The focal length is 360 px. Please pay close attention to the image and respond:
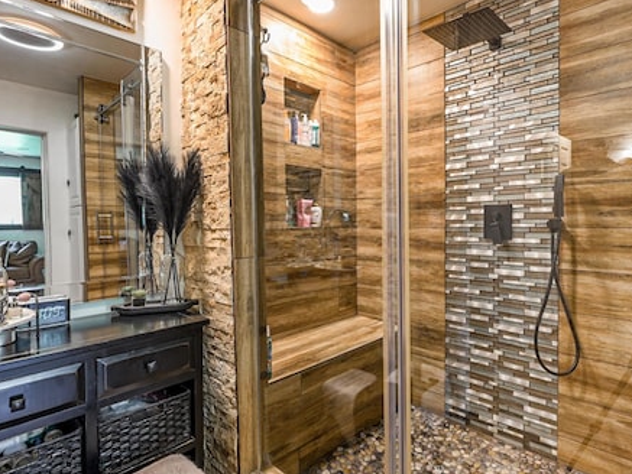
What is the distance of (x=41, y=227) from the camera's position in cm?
147

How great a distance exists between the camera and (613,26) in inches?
56.9

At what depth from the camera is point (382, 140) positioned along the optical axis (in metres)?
1.32

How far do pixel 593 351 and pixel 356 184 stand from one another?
1363mm

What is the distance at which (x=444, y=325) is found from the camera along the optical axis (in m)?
1.80

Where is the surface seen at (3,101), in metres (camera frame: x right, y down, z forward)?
(-1.15, -0.50, 1.38)

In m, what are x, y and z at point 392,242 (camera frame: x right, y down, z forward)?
(0.28, 0.02, 1.30)

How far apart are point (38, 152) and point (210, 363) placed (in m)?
1.09

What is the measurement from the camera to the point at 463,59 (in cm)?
177

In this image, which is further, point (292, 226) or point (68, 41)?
point (292, 226)

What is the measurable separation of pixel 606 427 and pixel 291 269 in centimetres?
161

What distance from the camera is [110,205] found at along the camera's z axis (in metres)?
1.63

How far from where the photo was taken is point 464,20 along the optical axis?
1727 millimetres

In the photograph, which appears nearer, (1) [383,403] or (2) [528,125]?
(1) [383,403]

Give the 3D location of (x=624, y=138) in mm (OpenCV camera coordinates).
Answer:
(1283, -413, 1450)

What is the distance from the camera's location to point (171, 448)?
147 centimetres

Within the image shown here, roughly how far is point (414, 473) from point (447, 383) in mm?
530

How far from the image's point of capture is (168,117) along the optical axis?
1.77 m

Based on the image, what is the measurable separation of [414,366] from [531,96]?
53.7 inches

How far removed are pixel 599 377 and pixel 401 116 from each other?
57.5 inches
